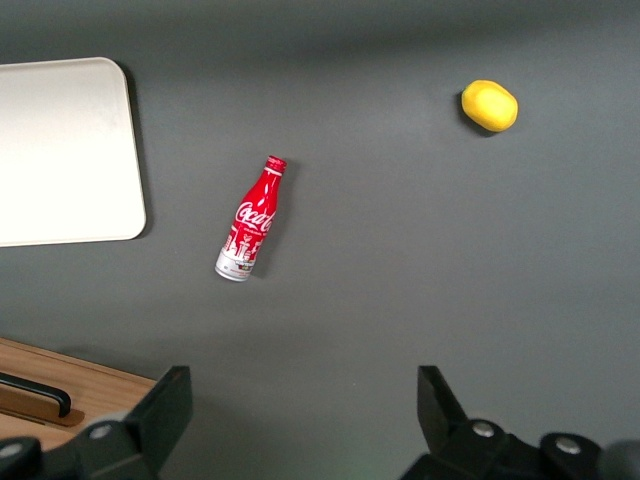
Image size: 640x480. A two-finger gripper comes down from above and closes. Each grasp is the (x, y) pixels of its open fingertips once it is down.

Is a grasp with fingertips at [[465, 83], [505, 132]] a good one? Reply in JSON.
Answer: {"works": true}

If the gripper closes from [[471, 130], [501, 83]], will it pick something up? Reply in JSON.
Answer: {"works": true}

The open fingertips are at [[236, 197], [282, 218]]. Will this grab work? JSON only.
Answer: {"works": true}

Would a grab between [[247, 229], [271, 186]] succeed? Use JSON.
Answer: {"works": false, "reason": "too_narrow"}

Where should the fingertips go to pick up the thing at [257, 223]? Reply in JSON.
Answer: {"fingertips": [[233, 208], [277, 228]]}

